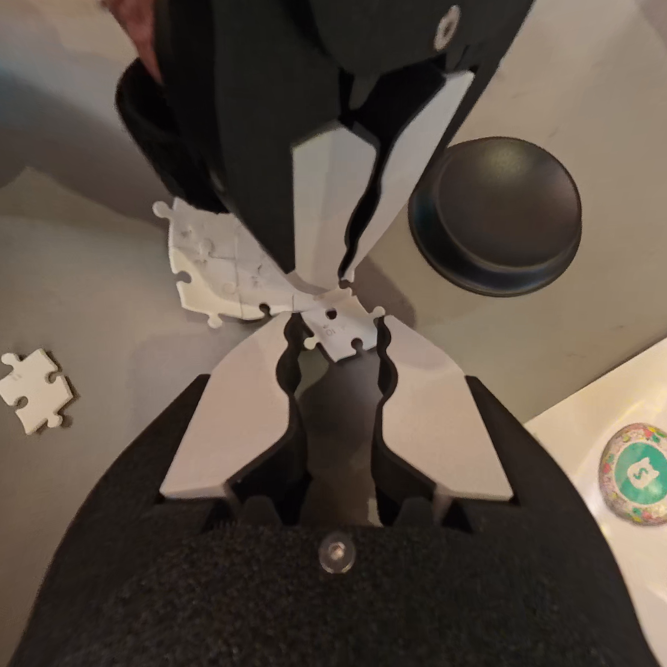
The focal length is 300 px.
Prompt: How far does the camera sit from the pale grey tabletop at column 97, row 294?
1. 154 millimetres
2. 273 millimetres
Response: 1

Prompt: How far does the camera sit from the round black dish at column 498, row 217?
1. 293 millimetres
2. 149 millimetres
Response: 2

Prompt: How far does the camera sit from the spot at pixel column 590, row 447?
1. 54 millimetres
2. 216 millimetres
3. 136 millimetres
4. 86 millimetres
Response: 3

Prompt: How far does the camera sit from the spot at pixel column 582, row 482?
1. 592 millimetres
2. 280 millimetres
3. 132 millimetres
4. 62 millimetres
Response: 3

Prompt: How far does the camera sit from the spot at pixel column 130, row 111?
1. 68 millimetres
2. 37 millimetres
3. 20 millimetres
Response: 1

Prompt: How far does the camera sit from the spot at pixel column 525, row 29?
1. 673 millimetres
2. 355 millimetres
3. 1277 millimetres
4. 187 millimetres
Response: 4

